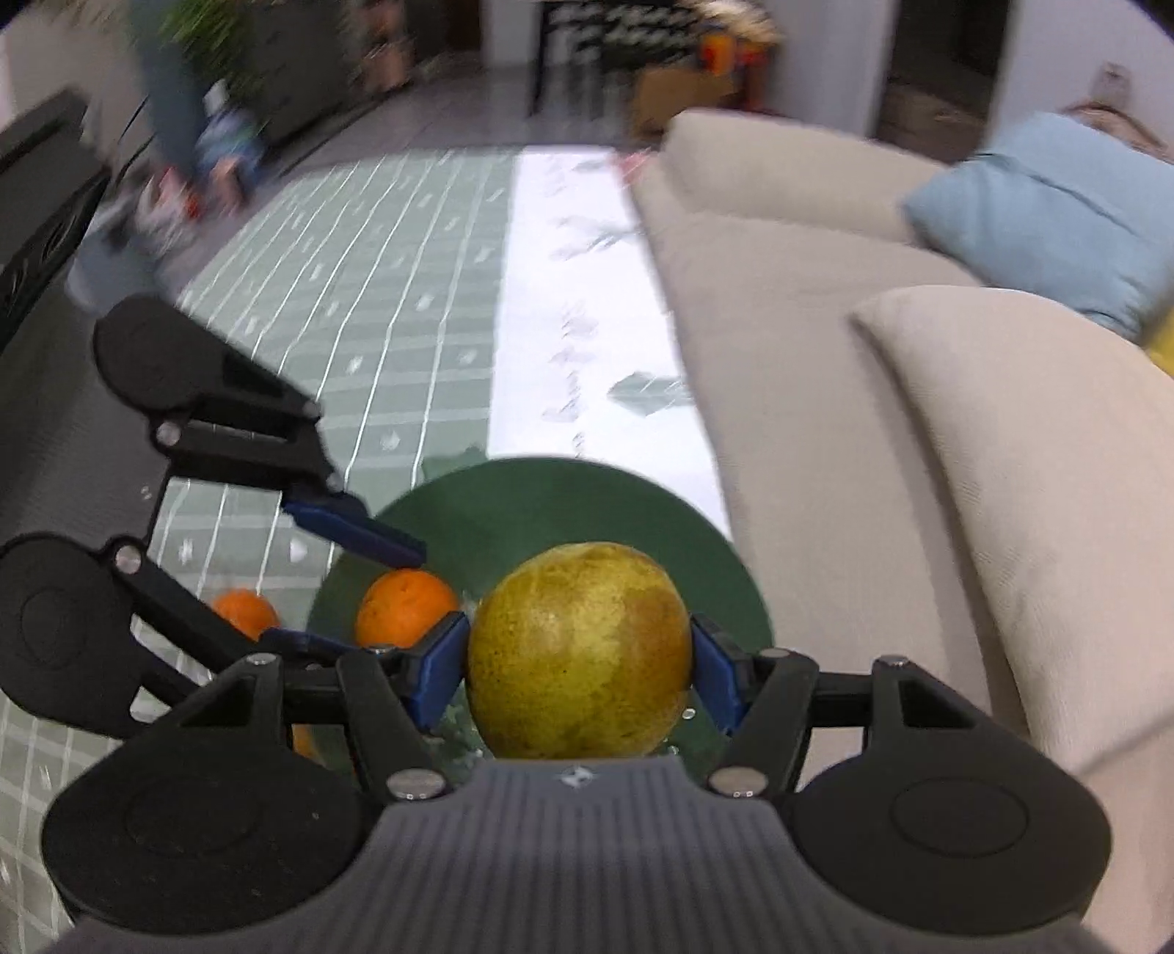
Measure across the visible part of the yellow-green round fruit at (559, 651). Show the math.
Actual size ≈ 5.2 cm
Endpoints: (468, 651), (691, 651)
Size in the image = 691 - 468 = 223 px
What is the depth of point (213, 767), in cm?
5.1
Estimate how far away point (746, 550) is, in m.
0.331
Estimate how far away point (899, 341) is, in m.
0.392
